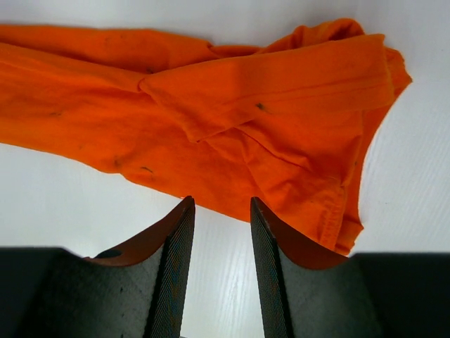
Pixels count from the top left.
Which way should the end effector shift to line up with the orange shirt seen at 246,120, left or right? Right.
